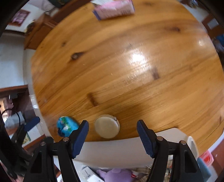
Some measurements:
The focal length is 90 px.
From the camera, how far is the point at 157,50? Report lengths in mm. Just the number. 136
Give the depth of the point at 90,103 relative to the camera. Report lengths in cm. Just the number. 18.2
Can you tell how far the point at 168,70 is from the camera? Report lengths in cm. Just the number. 13.3
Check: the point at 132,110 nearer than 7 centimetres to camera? no
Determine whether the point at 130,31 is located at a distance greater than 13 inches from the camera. no
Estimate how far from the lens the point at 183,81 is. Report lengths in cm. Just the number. 12.1
